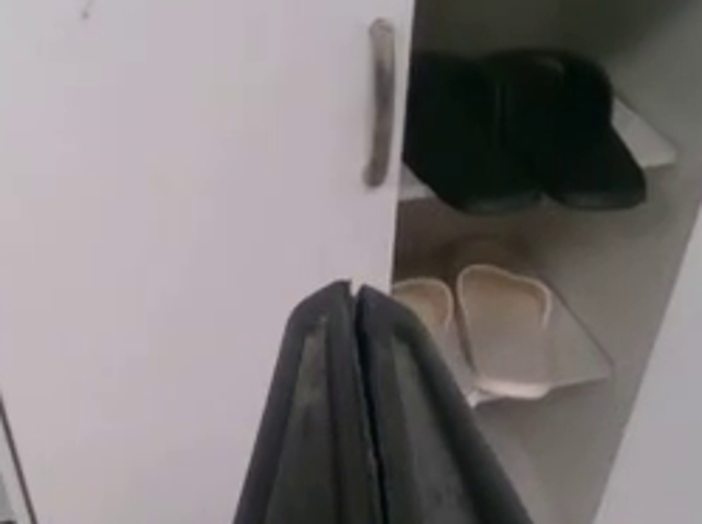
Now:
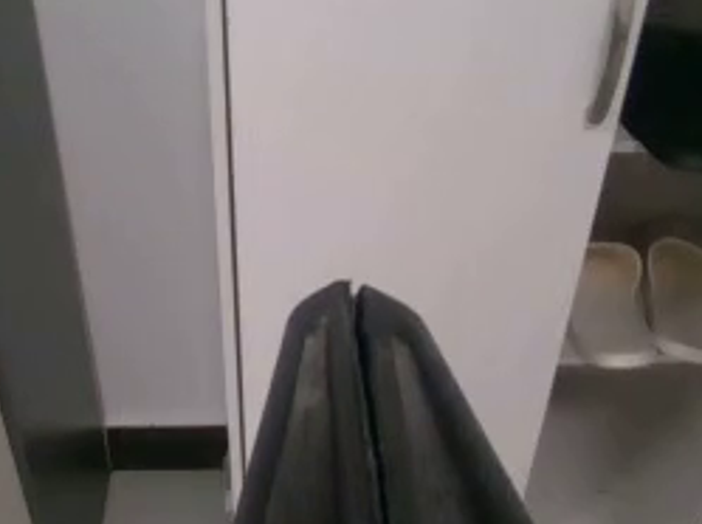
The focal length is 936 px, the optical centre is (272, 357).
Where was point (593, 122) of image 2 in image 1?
[373, 183]
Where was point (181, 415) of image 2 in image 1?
out of view
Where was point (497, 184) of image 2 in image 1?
[278, 260]
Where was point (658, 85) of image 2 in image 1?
[433, 121]
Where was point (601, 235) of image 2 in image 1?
[404, 272]
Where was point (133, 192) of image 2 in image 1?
out of view
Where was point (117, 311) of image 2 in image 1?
out of view
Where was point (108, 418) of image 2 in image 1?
out of view
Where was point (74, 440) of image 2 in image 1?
out of view
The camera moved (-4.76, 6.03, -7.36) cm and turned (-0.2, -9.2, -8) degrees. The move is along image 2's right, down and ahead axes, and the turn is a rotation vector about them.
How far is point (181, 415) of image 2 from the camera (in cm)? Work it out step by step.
In image 1: out of view, so can't triangulate
Estimated depth ≈ 108.9 cm
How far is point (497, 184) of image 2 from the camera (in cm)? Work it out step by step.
In image 1: (278, 260)
Lens distortion: small
Corrected for the turn = (278, 260) rotated by (0.2, 9.2, 8) degrees = (443, 268)
Parallax in y = 268 − 184 = 84 px
Pixels from centre = 268 − 357 = -89 px
Depth = (focal length × move down − pixels from centre × move ahead) ÷ parallax = (936 × 6.03 − (-89) × (-7.36)) ÷ 84 = (5644.08 − 655.04) ÷ 84 = 4989.04 ÷ 84 = 59.4 cm
